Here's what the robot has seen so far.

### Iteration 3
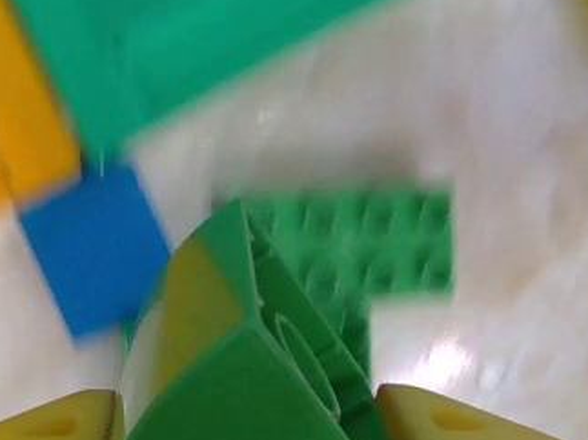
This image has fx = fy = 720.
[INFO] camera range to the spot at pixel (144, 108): 15 centimeters
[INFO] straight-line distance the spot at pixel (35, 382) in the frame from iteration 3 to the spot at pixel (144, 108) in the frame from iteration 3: 8 centimeters

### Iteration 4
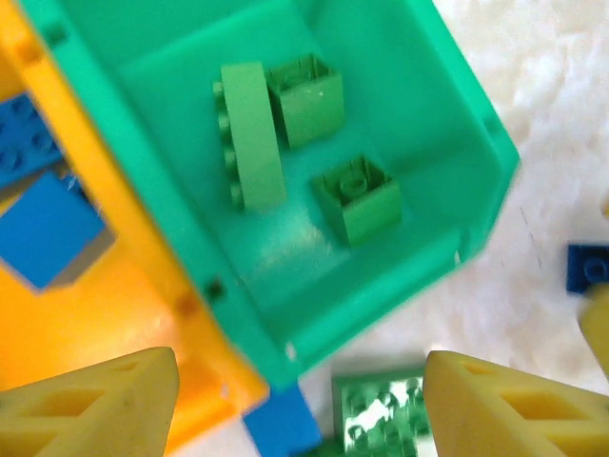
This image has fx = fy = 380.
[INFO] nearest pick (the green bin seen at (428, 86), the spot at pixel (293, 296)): the green bin seen at (428, 86)
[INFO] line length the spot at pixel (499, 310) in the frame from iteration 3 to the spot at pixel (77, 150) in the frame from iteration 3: 14 centimeters
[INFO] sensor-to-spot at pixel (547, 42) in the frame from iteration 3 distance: 23 centimeters
